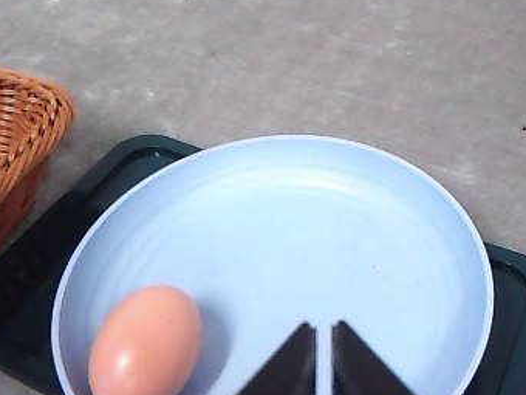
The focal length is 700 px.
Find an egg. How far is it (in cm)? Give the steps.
Pixel: (147, 343)
Edges: (99, 329), (191, 374)
Apparent span = √((191 − 99)² + (374 − 329)²) = 102 px
True span ≈ 4.3 cm
Distance from the camera = focal length × true span ÷ apparent span = 700 × 4.3 ÷ 102 = 29.5 cm
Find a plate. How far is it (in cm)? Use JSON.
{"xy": [282, 231], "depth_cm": 37.2}
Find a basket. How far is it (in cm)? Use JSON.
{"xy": [3, 130], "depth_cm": 40.5}
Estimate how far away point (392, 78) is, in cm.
48.6
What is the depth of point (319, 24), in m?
0.539
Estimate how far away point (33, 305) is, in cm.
35.1
